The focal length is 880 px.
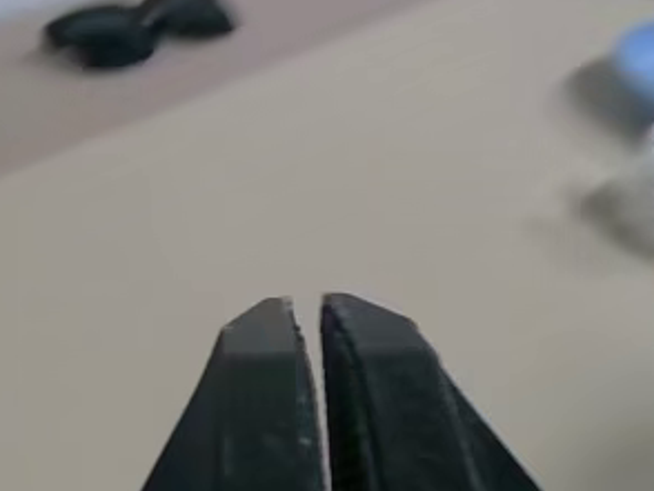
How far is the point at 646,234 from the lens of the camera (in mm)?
384

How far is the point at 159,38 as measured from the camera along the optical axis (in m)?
0.568

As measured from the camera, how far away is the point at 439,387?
0.075 metres

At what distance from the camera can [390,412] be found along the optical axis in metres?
0.072

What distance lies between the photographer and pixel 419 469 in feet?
0.219

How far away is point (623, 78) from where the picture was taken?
0.494 m

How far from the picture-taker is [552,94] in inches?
20.43
